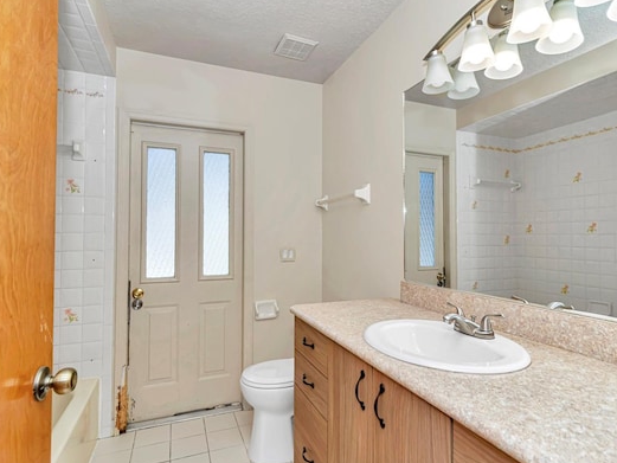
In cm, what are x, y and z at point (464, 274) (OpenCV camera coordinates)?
(65, 18, 142)

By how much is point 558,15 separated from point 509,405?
3.71ft

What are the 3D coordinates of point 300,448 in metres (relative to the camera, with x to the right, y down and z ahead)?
(-0.03, 0.95, 1.53)

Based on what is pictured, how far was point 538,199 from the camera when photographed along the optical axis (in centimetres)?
114

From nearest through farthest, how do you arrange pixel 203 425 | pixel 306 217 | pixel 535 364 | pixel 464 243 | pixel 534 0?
1. pixel 535 364
2. pixel 534 0
3. pixel 464 243
4. pixel 203 425
5. pixel 306 217

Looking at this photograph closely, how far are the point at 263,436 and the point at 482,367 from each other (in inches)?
56.8

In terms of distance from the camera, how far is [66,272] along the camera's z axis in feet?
6.98

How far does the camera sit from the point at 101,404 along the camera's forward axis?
7.10 ft

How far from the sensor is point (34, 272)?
2.45 ft

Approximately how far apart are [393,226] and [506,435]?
135 cm

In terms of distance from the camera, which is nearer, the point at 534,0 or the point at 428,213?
the point at 534,0

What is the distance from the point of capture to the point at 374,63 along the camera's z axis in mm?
2055

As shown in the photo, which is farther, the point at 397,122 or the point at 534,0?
the point at 397,122

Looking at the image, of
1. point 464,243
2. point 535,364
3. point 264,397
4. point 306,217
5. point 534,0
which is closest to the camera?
point 535,364

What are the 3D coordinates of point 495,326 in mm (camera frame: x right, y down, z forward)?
(673, 340, 1226)

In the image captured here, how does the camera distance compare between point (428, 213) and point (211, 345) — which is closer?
point (428, 213)

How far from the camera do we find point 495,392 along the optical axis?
0.71m

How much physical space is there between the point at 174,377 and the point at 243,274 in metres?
0.81

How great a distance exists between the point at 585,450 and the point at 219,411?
7.73ft

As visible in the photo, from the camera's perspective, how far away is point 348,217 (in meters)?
2.32

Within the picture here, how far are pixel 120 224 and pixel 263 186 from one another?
3.11ft

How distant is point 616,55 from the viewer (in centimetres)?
93

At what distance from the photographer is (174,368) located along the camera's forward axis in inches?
93.8
